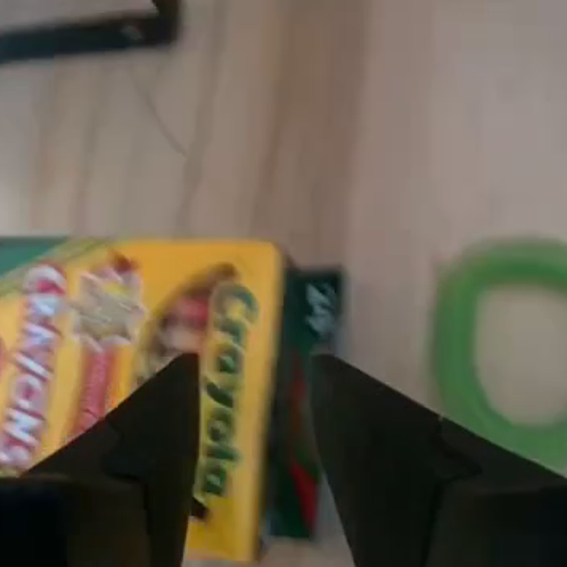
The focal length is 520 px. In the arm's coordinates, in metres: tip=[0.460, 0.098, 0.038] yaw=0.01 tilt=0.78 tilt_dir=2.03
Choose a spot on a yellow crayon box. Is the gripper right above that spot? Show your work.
Yellow crayon box: at (120, 375)
Spot straight below the gripper: (269, 386)
Gap right in the picture ~ -0.037 m
Gap up in the picture ~ 0.005 m
Picture right, in the arm's axes = (cos(yaw), sin(yaw)) = (cos(0.01), sin(0.01)) = (1.000, 0.010)
Picture up, in the arm's axes = (-sin(yaw), cos(yaw)) = (-0.010, 1.000)
Move = gap right * picture right + gap up * picture up = -0.037 * (1.000, 0.010) + 0.005 * (-0.010, 1.000) = (-0.037, 0.005) m
Target = tip + move = (0.460, 0.098) + (-0.037, 0.005) = (0.423, 0.103) m
Distance to move = sqrt((-0.037)**2 + 0.005**2) = 0.037 m
Lined up (within 0.02 m)? 0.037 >= 0.02, so no
